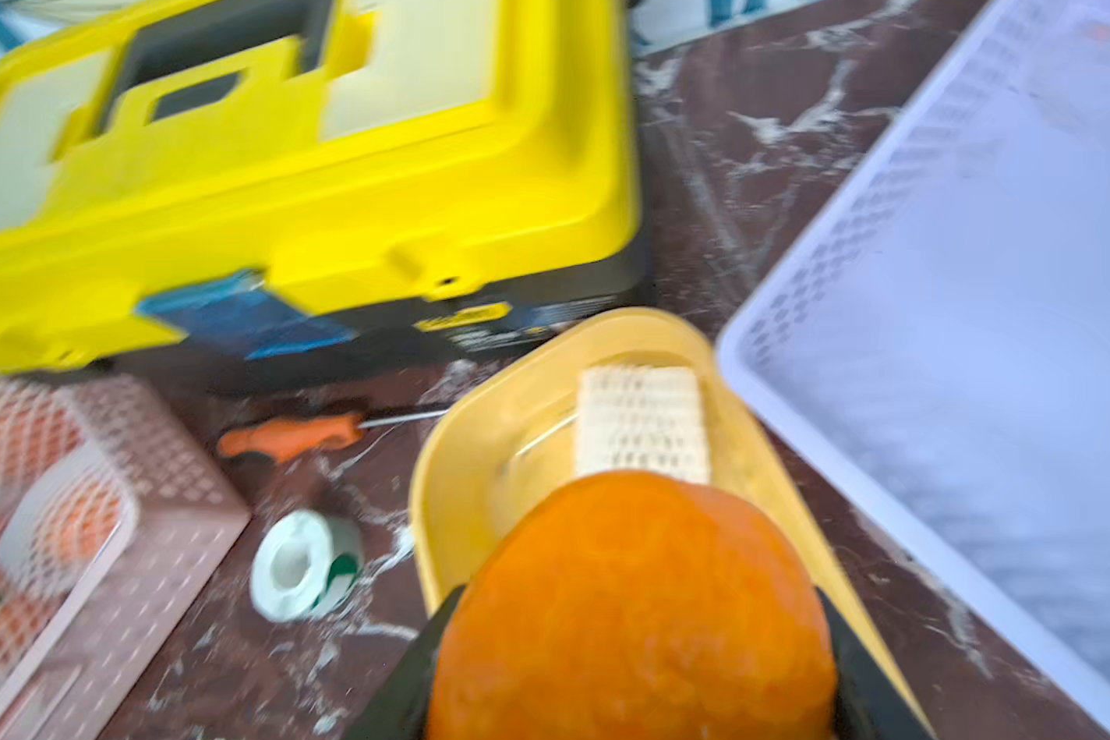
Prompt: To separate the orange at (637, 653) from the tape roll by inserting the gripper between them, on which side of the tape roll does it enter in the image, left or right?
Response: right

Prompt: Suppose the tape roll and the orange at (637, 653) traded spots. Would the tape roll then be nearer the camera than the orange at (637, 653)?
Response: yes

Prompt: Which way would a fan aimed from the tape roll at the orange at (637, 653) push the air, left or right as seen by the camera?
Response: right

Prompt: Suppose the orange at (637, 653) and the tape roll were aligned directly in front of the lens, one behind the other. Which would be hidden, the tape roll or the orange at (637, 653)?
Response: the tape roll

